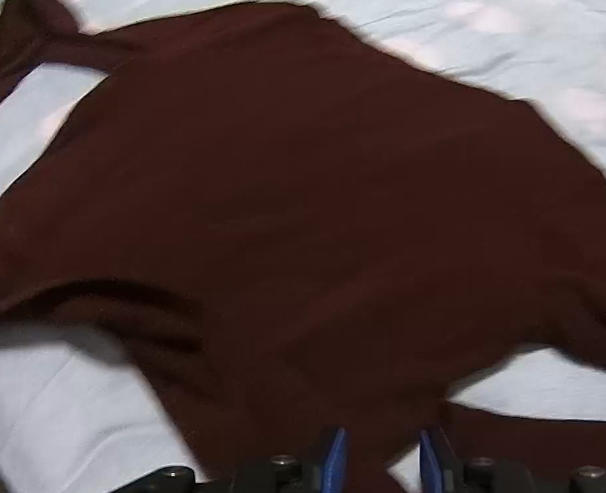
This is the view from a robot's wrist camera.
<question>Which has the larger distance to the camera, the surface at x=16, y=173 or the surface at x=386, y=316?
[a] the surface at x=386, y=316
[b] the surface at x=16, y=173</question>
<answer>[b] the surface at x=16, y=173</answer>
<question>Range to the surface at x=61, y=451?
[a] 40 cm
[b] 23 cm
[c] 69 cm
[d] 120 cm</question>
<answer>[b] 23 cm</answer>
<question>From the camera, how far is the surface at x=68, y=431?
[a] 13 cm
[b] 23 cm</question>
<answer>[b] 23 cm</answer>
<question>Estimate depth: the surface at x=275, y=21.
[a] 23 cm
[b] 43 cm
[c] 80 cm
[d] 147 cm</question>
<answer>[b] 43 cm</answer>
